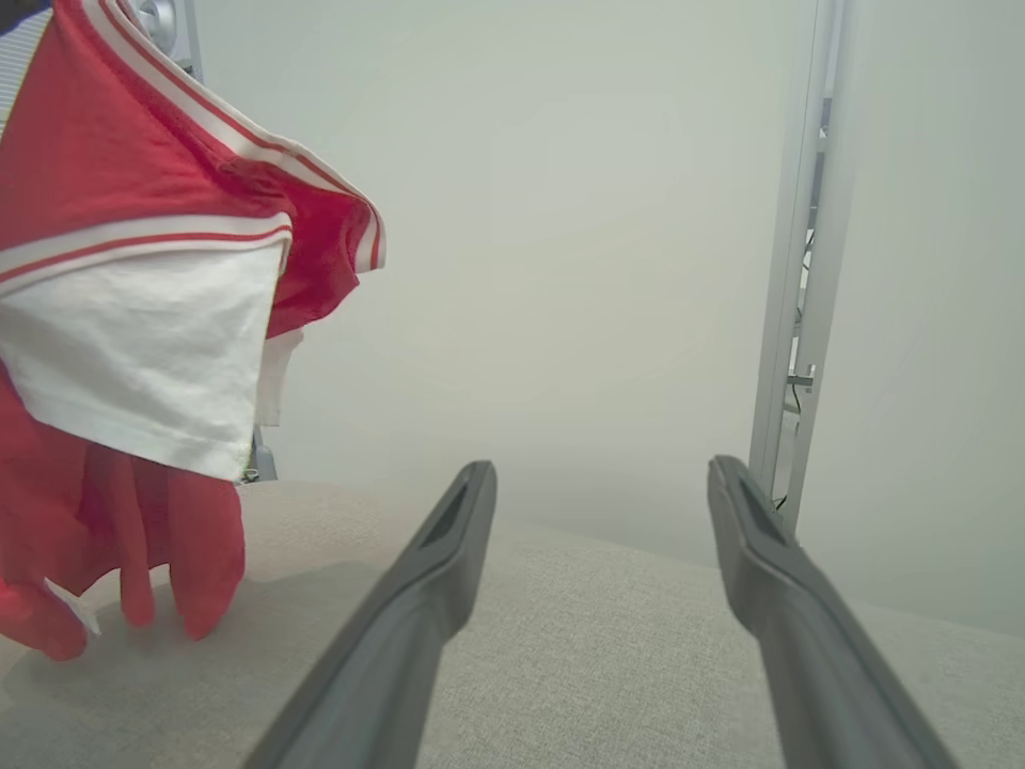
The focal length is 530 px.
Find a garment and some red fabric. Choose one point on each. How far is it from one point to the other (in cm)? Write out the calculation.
Garment: at (179, 238), depth ≈ 22.7 cm
Red fabric: at (89, 511), depth ≈ 28.1 cm
Gap across the image ≈ 16.0 cm
Depth gap = 28.1 - 22.7 = 5.4 cm
Total distance = √(gap across the image² + depth gap²) = √(16.0² + 5.4²) = 16.9 cm
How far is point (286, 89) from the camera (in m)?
0.82
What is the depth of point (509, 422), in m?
0.82
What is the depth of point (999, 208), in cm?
51.4
